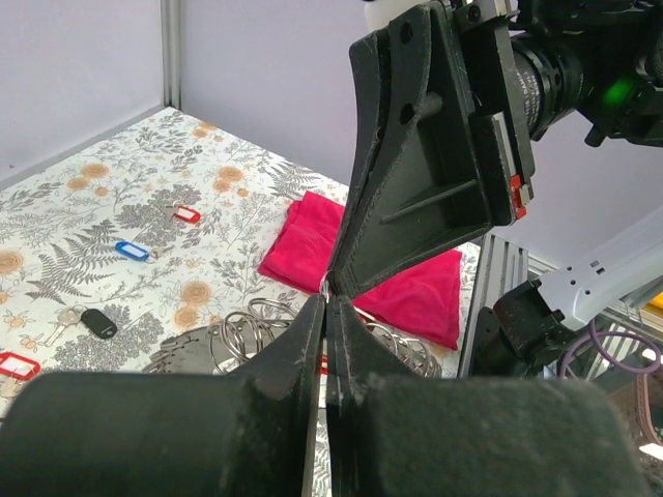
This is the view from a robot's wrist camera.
The point at (240, 169) vs the point at (440, 286): is the first one nearer the camera? No
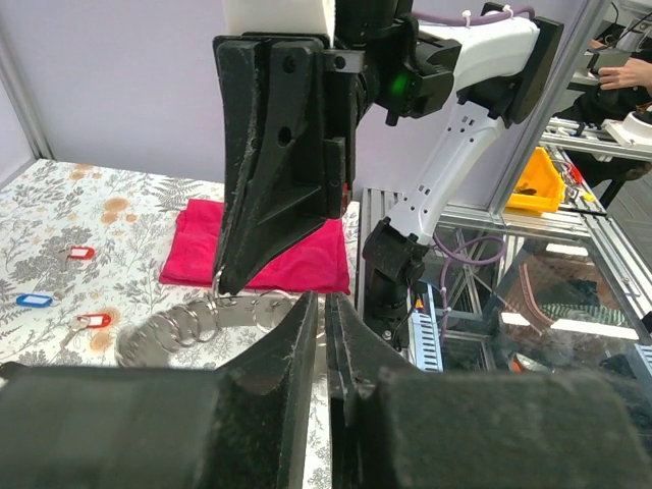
The point at (334, 101) vs the point at (534, 33): is the first one nearer the camera? Yes
